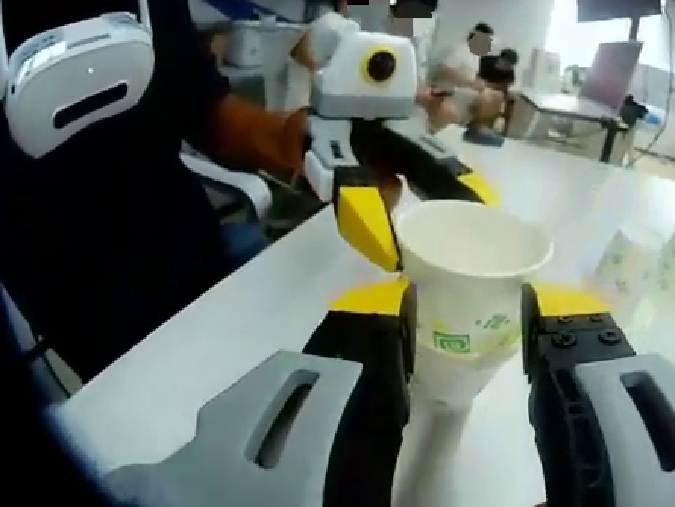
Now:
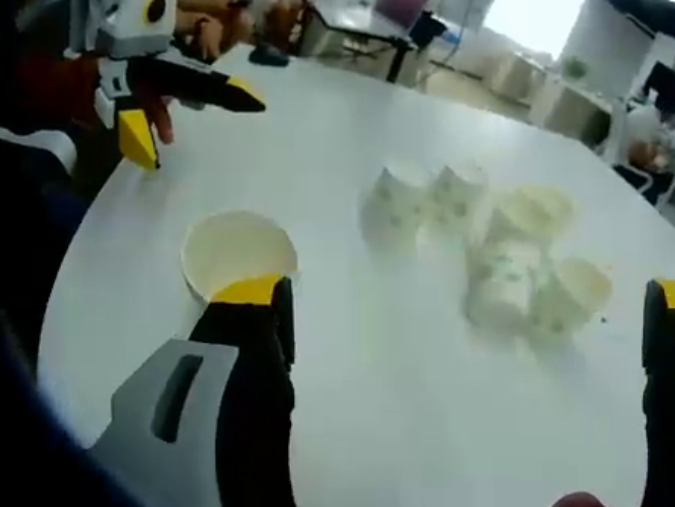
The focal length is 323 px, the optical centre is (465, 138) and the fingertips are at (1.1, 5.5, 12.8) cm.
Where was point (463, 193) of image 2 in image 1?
out of view
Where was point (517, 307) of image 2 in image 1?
out of view
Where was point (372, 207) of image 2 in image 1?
[598, 273]
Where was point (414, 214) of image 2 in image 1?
[642, 280]
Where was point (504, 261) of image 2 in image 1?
out of view
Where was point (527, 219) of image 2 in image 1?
out of view
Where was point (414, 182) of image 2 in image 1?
[646, 245]
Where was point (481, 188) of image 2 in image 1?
out of view
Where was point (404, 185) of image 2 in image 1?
[636, 248]
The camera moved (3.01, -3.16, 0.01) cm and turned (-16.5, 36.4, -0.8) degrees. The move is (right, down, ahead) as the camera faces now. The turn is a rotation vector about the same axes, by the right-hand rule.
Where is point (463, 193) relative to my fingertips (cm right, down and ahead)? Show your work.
In image 1: out of view, so can't triangulate
Depth by eye ~ 37.0 cm
Right of the camera = (x - centre x) * depth / focal length = (463 - 465) * 37.0 / 323 = -0.2 cm
Down from the camera = (y - centre y) * depth / focal length = (193 - 138) * 37.0 / 323 = 6.3 cm
Offset = (right, down, depth) - fingertips = (-0.2, 6.3, 37.0) - (1.1, 5.5, 12.8) = (-1.3, 0.8, 24.2) cm
Between the fingers? no
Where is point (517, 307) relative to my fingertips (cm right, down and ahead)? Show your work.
In image 1: out of view, so can't triangulate
Depth by eye ~ 27.1 cm
Right of the camera ~ 4.9 cm
Down from the camera ~ 15.9 cm
Offset = (right, down, depth) - fingertips = (4.9, 15.9, 27.1) - (1.1, 5.5, 12.8) = (3.8, 10.4, 14.3) cm
Between the fingers? no
